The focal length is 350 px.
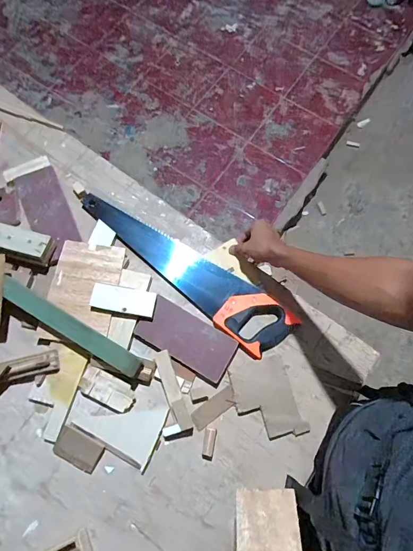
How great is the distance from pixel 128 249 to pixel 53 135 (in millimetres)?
366

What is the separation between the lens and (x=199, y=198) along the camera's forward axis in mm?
1468

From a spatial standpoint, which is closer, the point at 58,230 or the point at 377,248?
the point at 58,230

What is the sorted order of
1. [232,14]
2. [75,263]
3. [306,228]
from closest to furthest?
1. [75,263]
2. [306,228]
3. [232,14]

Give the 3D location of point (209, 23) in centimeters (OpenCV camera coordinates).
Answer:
(1.5, -131.3, 180.5)

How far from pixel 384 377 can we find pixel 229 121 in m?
1.30

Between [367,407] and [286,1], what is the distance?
2100mm

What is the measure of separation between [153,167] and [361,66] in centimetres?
113.5

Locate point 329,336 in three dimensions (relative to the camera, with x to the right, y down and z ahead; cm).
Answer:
(25.1, 12.5, 71.0)

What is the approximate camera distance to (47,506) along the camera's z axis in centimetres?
60.6

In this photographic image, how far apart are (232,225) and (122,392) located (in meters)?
0.91

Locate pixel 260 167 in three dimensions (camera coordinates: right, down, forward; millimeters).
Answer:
(237, -471, 1512)

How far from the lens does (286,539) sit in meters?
0.47

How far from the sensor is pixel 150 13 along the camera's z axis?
1773 mm

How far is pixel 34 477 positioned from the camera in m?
0.62

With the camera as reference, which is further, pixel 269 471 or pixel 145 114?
pixel 145 114

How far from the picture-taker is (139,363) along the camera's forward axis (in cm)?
65.5

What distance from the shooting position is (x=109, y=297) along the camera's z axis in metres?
0.68

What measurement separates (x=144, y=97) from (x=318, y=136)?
2.731 feet

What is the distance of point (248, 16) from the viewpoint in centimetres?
179.8

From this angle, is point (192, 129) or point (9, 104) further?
point (192, 129)

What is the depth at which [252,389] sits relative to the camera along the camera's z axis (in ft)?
2.20

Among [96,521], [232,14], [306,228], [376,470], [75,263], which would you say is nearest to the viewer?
[376,470]
